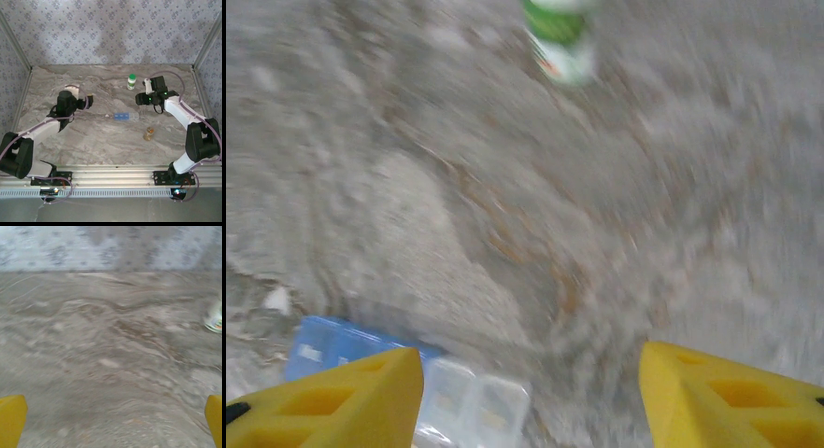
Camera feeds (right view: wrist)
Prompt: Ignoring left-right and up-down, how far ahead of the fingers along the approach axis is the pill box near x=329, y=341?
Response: About 9.3 cm, forward only.

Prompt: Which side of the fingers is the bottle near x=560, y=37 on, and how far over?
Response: Looks like 1.8 cm to the right.

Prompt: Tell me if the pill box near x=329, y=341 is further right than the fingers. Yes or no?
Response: No

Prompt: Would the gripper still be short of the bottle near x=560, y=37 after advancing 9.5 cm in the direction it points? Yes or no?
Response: Yes

